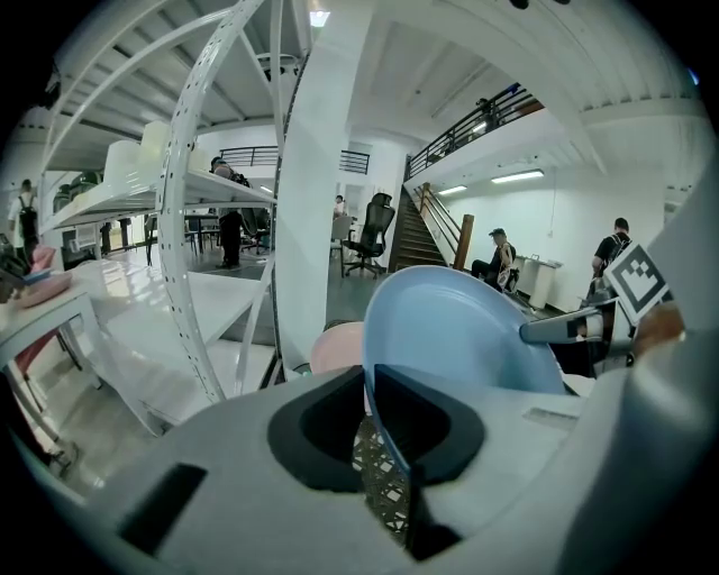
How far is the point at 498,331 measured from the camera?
0.154 m

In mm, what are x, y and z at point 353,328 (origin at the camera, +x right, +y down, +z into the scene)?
(-30, 112, 414)

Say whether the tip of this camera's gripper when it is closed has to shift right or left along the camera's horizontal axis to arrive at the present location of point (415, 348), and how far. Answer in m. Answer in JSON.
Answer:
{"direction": "right", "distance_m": 0.036}

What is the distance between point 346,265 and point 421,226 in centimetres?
263.9

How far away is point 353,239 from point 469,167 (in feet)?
10.025

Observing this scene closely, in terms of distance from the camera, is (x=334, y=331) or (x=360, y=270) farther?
(x=360, y=270)

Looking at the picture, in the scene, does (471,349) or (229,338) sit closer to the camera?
(471,349)

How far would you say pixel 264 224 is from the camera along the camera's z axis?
3.289 meters

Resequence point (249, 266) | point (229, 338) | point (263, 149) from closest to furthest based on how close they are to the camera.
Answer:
point (229, 338) < point (249, 266) < point (263, 149)

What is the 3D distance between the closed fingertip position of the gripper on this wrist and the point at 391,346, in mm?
27

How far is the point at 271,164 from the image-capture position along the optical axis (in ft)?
16.538

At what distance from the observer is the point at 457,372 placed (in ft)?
0.445

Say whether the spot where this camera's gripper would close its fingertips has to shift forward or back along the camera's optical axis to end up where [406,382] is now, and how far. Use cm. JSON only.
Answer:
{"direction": "back", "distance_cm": 3.3}

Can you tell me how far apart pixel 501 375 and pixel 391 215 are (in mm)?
2364

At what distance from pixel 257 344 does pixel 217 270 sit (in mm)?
1743

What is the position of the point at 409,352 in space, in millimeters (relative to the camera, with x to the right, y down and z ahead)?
(38, 59, 137)

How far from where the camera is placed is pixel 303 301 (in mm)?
728

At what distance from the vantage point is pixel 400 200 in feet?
8.172

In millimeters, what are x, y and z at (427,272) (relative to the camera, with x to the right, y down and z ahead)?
(62, -12, 164)

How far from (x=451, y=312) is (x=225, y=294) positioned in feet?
2.617

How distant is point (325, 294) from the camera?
0.946 meters

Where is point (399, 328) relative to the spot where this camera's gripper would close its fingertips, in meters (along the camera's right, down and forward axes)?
(0.022, -0.014, 0.034)

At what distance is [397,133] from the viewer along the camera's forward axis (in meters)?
5.302

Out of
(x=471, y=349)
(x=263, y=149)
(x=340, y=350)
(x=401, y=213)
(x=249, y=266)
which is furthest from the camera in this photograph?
(x=263, y=149)

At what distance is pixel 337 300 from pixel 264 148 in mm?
7191

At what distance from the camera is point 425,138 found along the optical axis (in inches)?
206.38
